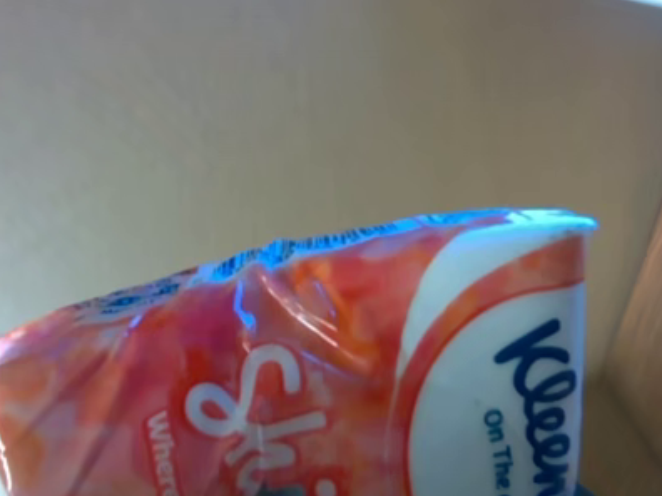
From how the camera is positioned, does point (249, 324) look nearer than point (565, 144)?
Yes

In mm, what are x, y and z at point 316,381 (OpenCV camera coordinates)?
(-2, 15, 62)

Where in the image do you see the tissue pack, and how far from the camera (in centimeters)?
(295,399), 6.2 centimeters

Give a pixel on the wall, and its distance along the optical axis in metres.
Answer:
(44, 131), 0.172 metres

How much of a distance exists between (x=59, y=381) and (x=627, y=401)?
31.18 inches

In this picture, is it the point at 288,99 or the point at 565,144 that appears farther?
the point at 565,144

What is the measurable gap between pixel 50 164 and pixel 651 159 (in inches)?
12.70

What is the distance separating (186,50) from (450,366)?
14.3cm

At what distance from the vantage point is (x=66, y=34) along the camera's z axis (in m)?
0.15

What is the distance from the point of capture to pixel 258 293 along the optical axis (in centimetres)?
6.4

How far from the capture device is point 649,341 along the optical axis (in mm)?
509

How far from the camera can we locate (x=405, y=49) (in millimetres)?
199

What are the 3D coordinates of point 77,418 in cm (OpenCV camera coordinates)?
(-2.9, 2.0, 6.1)

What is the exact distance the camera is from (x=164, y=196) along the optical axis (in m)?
0.21

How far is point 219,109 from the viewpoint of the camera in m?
0.19

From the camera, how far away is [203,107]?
188mm

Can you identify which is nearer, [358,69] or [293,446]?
[293,446]

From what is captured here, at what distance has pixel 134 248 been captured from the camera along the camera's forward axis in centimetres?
23.2

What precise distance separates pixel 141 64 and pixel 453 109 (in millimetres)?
129
